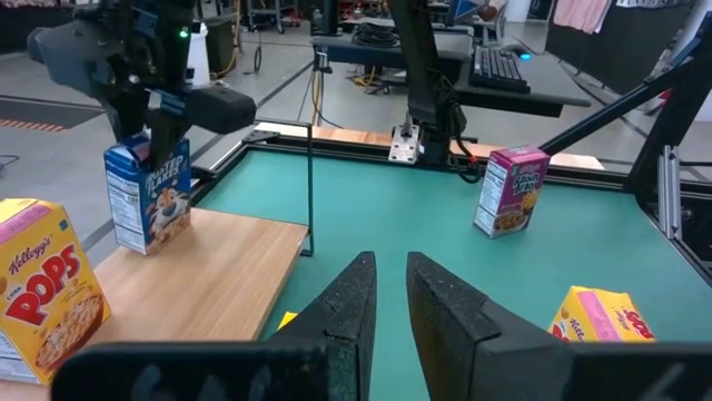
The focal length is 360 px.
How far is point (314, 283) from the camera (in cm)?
43.3
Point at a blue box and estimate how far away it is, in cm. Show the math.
Position in the image: (149, 195)
Edges: (147, 135), (147, 254)
Apparent span = 254 − 135 = 119 px
Actual span ≈ 12.9 cm
Distance from the camera = focal length × actual span ÷ apparent span = 360 × 12.9 ÷ 119 = 39.0 cm
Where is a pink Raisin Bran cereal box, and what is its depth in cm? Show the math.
Position in the image: (517, 165)
Edges: (494, 236), (523, 147)
Apparent span = √((523 − 494)² + (236 − 147)²) = 94 px
Actual span ≈ 13.0 cm
Distance from the camera = focal length × actual span ÷ apparent span = 360 × 13.0 ÷ 94 = 49.8 cm
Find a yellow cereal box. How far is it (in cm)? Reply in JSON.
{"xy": [56, 310], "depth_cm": 27.1}
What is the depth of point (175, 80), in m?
0.313
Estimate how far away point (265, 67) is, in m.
4.452
